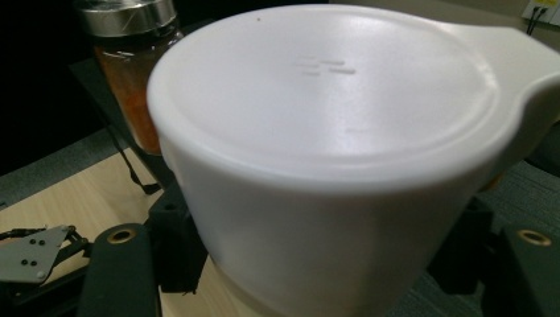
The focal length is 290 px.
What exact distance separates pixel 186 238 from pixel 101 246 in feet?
0.063

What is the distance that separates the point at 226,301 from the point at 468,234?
0.313 metres

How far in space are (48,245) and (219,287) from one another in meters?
0.178

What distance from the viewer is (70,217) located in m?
0.417

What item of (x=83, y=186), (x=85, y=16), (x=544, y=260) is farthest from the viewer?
(x=83, y=186)

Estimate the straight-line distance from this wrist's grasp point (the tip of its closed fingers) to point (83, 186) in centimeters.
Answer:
47.2

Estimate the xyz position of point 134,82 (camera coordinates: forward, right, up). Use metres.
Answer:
(0.186, -0.094, 0.049)

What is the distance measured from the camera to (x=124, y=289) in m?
0.053

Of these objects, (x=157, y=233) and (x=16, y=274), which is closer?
(x=157, y=233)

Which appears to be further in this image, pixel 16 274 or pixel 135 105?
pixel 16 274

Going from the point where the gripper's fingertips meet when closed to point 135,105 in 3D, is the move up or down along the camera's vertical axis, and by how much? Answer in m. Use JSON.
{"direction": "up", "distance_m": 0.042}

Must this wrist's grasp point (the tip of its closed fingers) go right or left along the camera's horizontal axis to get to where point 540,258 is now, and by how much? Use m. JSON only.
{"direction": "right", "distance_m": 0.045}

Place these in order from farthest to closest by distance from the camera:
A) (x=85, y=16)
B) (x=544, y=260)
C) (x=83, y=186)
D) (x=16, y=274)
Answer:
1. (x=83, y=186)
2. (x=16, y=274)
3. (x=85, y=16)
4. (x=544, y=260)

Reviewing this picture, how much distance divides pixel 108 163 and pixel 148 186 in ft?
0.339

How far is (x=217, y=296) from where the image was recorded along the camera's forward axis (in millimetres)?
331

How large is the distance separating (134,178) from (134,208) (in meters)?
0.059

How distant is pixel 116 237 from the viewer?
68 mm

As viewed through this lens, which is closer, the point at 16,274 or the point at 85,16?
the point at 85,16

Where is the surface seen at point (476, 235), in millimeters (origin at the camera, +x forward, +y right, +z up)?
(72, 50, -20)

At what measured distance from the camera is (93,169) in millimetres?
481

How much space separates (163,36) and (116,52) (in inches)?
1.16

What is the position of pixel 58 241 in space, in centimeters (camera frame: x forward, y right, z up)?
(26.9, -20.8, -7.8)

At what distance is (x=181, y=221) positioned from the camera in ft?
0.240

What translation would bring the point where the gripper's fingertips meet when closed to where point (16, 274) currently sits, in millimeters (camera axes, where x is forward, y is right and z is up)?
(135, -237, -94)

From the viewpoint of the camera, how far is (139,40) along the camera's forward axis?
174mm

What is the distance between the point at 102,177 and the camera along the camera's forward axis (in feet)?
1.532

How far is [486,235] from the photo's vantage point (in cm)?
7.3
